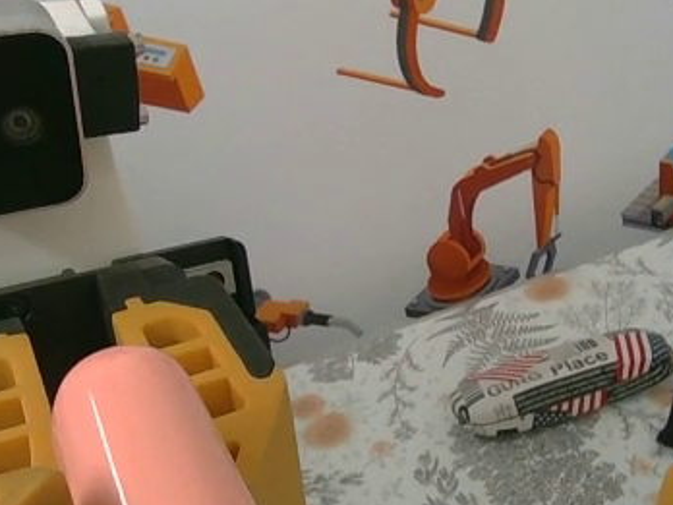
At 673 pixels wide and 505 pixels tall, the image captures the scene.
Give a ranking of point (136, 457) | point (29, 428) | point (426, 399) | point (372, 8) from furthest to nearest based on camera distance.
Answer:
point (372, 8) → point (426, 399) → point (29, 428) → point (136, 457)

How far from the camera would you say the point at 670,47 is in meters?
0.72

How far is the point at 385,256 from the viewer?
759mm

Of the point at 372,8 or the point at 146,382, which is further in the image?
the point at 372,8

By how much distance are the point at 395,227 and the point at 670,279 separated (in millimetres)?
255

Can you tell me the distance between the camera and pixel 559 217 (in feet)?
2.55

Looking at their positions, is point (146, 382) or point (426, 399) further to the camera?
point (426, 399)

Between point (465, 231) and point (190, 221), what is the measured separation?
0.27 m

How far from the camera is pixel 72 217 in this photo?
0.613ft

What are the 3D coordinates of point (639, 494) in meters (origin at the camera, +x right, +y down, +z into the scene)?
(0.187, 0.149, 0.468)

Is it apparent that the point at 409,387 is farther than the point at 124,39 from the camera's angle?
Yes

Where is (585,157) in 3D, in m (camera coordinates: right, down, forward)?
(0.250, -0.095, 0.753)

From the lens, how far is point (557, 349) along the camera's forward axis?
57.3 cm

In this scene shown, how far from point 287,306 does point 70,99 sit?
1.978 feet

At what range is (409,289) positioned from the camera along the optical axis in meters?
0.78

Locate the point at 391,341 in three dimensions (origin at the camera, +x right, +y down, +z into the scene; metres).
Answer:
(0.050, 0.080, 0.688)

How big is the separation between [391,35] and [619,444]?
0.39 m

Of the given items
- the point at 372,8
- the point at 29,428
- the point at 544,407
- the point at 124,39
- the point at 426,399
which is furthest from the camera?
the point at 372,8

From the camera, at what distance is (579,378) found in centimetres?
52.9

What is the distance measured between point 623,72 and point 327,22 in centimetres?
29.5

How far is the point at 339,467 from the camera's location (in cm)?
56.7

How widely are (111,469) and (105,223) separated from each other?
0.10m

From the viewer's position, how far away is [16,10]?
6.33 inches
